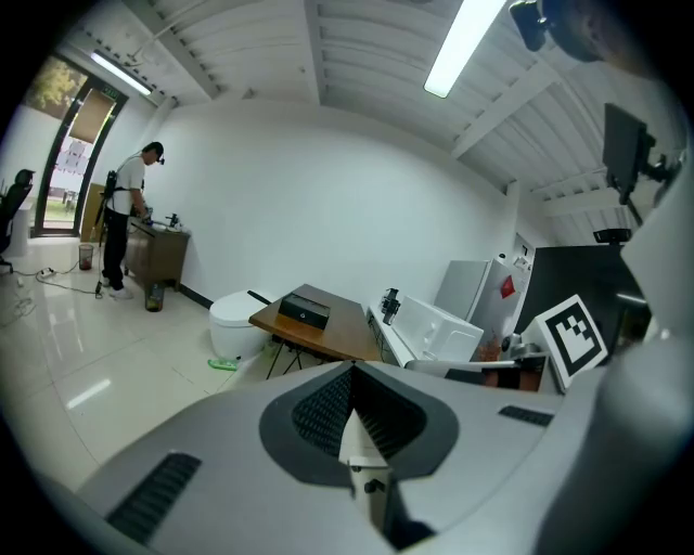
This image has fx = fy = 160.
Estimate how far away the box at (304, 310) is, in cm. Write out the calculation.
Real span ≈ 23.3 cm
Edge pixels: (281, 302), (328, 320)
Span in the image = √((328 - 281)² + (320 - 302)²) = 50 px
Distance from the camera = focal length · real span / span in the image = 160 · 23.3 / 50 = 74.6 cm
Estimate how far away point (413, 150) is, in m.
1.411
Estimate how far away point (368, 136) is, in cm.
138.1
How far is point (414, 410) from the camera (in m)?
0.063
